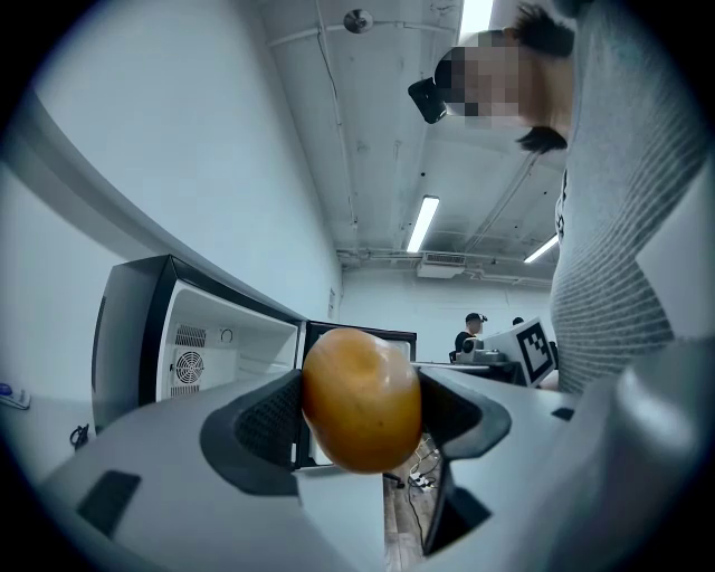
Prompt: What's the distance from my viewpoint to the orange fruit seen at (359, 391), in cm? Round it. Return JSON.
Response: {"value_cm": 6}

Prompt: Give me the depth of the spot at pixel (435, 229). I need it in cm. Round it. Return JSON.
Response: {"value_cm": 304}

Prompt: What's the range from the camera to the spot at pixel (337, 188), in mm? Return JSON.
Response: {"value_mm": 2284}

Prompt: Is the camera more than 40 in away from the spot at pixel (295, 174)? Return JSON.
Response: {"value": true}

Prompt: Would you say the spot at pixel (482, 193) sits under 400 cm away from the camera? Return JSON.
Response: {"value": true}

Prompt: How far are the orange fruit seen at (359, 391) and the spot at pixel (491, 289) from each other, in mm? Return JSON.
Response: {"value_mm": 4704}

